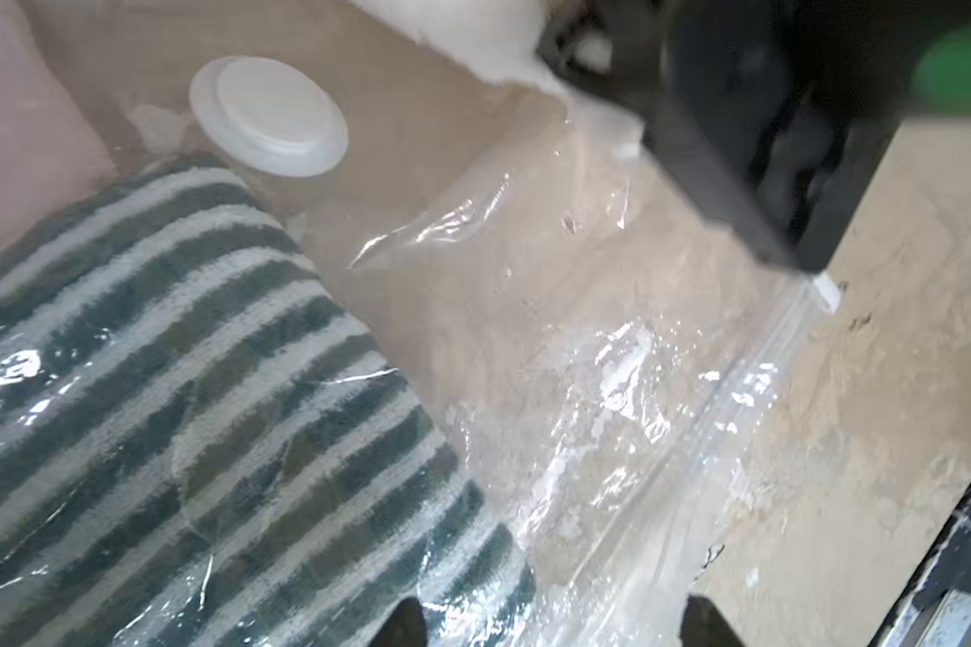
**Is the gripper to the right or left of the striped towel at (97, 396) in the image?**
right

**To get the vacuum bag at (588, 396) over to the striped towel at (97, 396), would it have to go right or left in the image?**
left

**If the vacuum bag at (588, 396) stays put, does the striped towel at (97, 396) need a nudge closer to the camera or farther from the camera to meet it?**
farther

